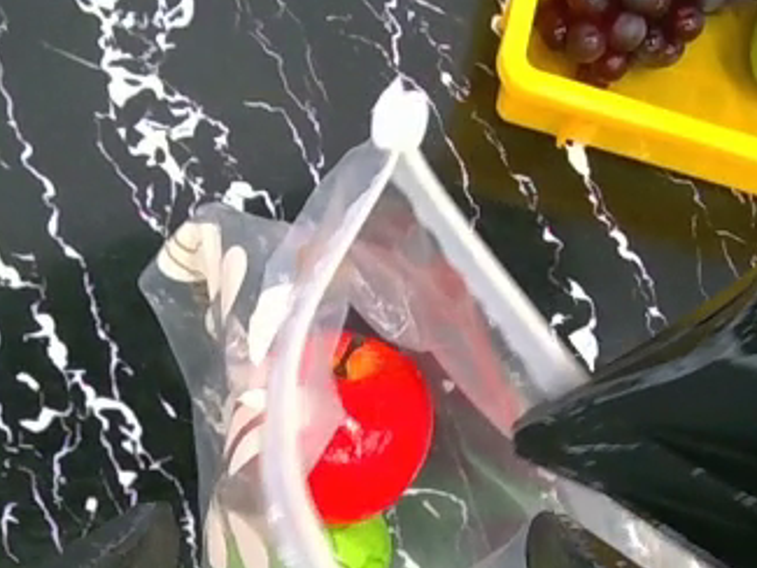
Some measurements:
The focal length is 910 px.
(1) Where does the red round fruit near column 373, row 455 sit laterally compared with the fingertips? [centimeters] Just the number. Count right as positive.
Solution: 0.5
(2) The yellow tray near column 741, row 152 within 100 cm of the fingers' ends?
Solution: Yes.
(3) would 30 cm of forward travel leave the gripper short of the red round fruit near column 373, row 455
Solution: No.
